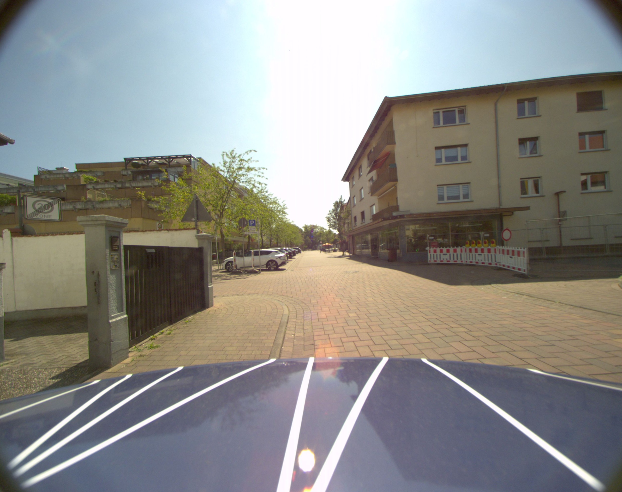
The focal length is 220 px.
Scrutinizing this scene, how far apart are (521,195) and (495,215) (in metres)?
2.22

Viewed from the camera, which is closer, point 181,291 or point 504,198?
point 181,291

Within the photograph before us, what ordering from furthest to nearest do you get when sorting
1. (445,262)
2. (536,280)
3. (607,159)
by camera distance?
(607,159)
(445,262)
(536,280)

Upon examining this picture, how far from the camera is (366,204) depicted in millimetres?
24932

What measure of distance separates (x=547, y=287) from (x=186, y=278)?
10008 mm

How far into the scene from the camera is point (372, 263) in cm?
1735

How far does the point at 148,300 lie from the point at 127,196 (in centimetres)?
2290

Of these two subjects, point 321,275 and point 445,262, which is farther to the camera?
point 445,262

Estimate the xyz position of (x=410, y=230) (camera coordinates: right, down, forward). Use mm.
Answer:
(8886, -1655, 19739)

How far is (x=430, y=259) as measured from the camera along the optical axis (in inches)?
638

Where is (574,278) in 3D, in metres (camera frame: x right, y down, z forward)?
(9.89, 1.14, 8.23)

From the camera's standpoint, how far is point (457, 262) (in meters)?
12.8

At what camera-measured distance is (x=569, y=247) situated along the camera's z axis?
1531 centimetres

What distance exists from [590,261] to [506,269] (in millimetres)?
7359

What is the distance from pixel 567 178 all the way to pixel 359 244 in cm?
1988

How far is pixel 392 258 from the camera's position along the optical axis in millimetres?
16541

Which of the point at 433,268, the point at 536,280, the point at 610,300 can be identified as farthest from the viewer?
the point at 433,268

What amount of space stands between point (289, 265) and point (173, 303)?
15810 millimetres

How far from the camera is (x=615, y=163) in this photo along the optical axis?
1501 cm

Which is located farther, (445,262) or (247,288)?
(445,262)

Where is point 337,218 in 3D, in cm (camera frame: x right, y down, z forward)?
(411, -487, 3517)

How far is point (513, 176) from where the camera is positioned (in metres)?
15.5

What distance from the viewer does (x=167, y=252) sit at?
5551mm
